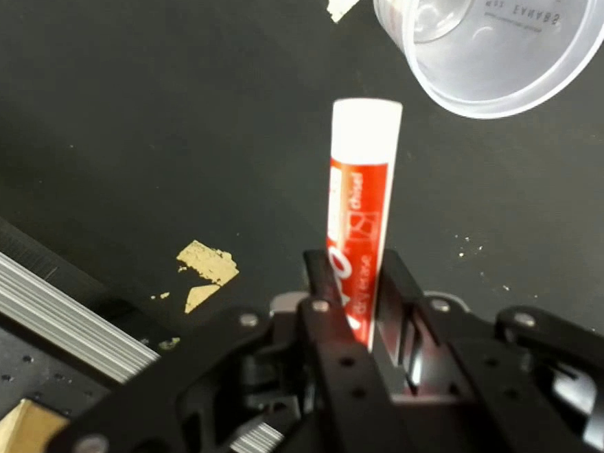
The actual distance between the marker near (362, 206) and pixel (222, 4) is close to 23.0 cm.
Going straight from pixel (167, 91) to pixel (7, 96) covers 10.5 cm.
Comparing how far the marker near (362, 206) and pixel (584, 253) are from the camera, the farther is pixel (584, 253).
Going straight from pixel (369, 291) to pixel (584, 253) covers 41.0 cm.
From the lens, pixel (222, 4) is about 31.7 cm away.
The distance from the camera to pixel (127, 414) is 8.7 cm.
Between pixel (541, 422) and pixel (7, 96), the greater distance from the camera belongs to pixel (7, 96).
